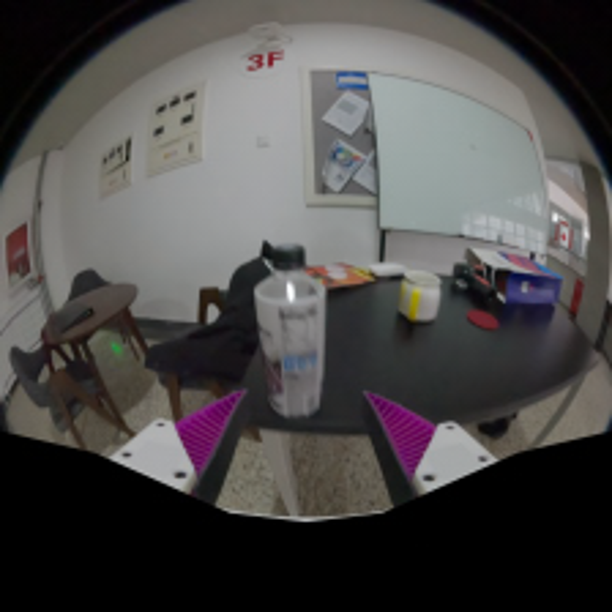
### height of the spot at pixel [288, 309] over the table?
Roughly 14.5 centimetres

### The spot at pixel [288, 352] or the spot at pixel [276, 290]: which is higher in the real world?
The spot at pixel [276, 290]

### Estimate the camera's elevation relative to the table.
Roughly 23.5 centimetres

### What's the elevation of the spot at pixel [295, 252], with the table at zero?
Roughly 19.0 centimetres

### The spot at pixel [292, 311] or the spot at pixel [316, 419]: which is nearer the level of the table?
The spot at pixel [316, 419]

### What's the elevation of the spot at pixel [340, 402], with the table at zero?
Roughly 0.0 centimetres

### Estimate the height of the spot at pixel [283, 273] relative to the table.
Roughly 17.1 centimetres

